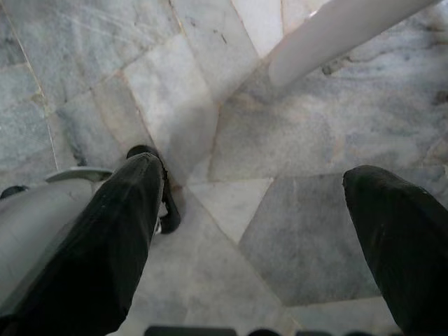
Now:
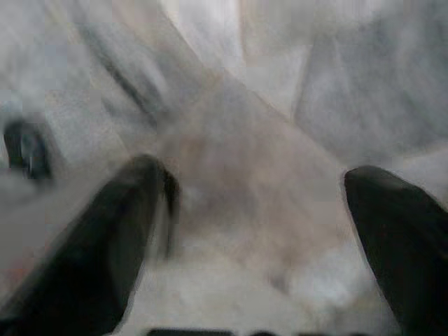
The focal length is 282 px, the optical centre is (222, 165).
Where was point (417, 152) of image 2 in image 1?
[345, 298]
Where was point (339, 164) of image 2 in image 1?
[270, 293]
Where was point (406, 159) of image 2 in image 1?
[334, 302]
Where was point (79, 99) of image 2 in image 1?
[38, 176]
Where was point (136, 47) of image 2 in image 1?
[107, 143]
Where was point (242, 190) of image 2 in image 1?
[173, 296]
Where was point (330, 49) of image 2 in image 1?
[289, 189]
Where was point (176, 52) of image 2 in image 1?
hidden
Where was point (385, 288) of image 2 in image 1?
on the gripper
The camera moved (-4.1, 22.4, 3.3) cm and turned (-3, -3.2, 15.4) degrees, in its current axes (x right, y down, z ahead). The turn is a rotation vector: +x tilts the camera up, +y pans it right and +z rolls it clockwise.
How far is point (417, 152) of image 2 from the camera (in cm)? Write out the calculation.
Match in image 1: (345, 298)
Lens distortion: small
Without the rotation = (345, 298) rotated by (3, 3.2, -15.4) degrees = (391, 245)
Disparity in y = 245 - 152 = 93 px
Pixels from centre = 245 - 165 = 80 px
Depth = (focal length * move down - pixels from centre * move ahead) / disparity = (282 * 22.4 - 80 * 3.3) / 93 = (6316.8 - 264) / 93 = 6052.8 / 93 = 65.1 cm
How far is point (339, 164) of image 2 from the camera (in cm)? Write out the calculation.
Match in image 1: (270, 293)
Lens distortion: small
Without the rotation = (270, 293) rotated by (3, 3.2, -15.4) degrees = (315, 258)
Disparity in y = 258 - 164 = 94 px
Pixels from centre = 258 - 165 = 93 px
Depth = (focal length * move down - pixels from centre * move ahead) / disparity = (282 * 22.4 - 93 * 3.3) / 94 = (6316.8 - 306.9) / 94 = 6009.9 / 94 = 63.9 cm
